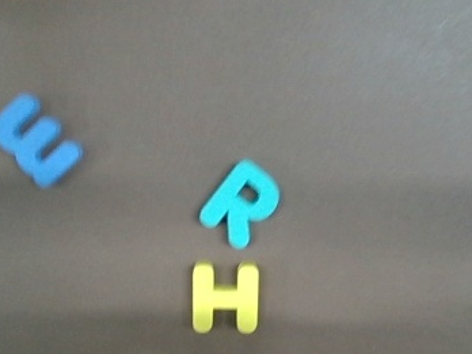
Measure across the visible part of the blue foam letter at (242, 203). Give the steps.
Actual size ≈ 2.9 cm
Edges: (227, 223), (266, 173)
Size in pixels = √((266 - 227)² + (223 - 173)²) = 63 px
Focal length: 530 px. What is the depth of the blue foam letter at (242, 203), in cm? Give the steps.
Depth = focal length · actual size / size in pixels = 530 · 2.9 / 63 = 24.4 cm
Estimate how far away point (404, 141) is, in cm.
23.9
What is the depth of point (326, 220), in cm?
24.3
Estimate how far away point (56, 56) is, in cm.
23.3
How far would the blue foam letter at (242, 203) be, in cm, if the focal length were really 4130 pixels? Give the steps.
Depth = focal length · actual size / size in pixels = 4130 · 2.9 / 63 = 190.1 cm
